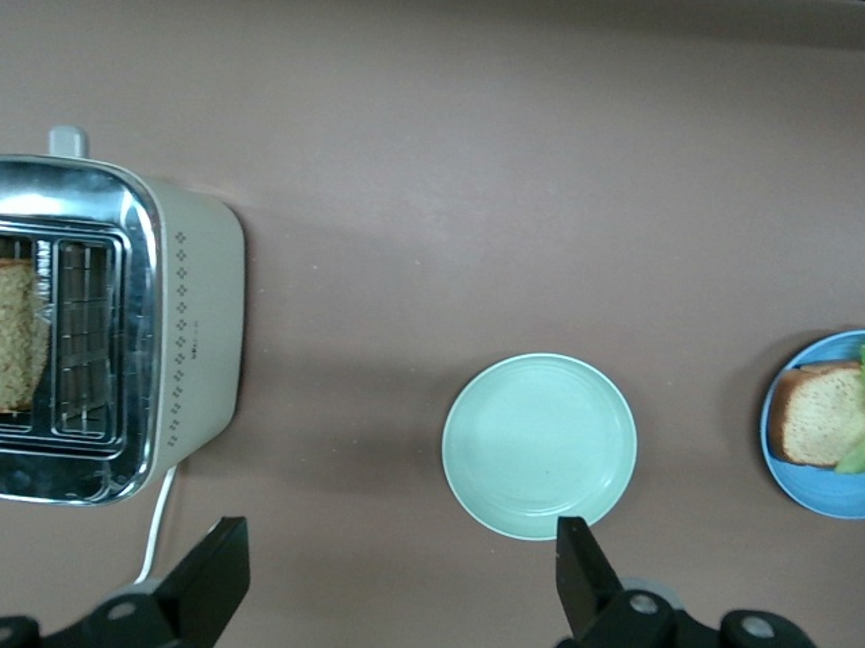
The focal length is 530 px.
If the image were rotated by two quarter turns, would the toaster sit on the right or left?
right
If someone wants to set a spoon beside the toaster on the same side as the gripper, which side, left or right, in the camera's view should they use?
right
